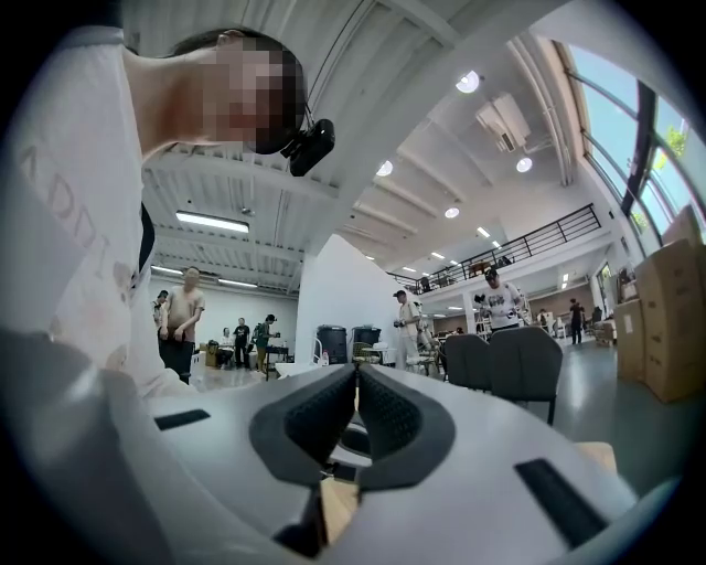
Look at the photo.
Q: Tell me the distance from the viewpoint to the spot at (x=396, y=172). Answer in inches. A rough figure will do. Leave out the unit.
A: 194
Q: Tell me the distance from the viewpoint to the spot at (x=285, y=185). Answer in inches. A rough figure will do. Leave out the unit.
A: 69
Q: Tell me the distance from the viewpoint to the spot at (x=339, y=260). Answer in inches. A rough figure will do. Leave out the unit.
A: 166
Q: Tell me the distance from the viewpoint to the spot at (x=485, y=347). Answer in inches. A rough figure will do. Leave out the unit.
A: 36
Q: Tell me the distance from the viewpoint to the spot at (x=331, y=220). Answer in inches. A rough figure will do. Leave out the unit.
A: 89
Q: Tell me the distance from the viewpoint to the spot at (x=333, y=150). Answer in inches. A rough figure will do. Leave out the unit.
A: 59
